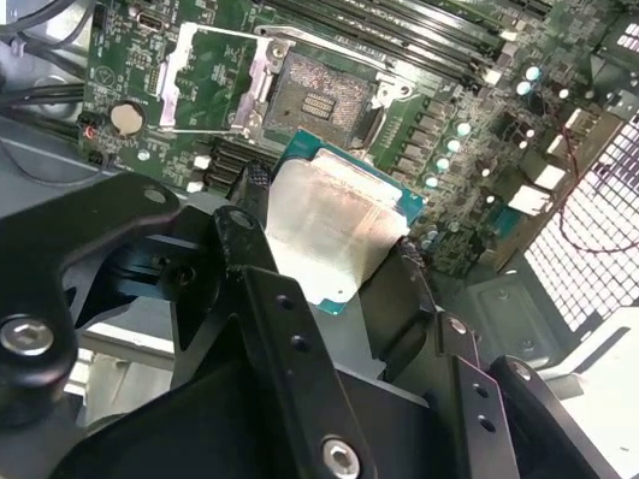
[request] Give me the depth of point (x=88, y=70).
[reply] 0.29 m
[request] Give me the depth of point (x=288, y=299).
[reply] 0.09 m
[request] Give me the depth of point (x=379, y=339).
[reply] 0.13 m
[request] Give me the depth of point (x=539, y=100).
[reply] 0.31 m
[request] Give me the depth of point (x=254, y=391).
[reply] 0.07 m
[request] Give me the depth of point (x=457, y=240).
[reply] 0.37 m
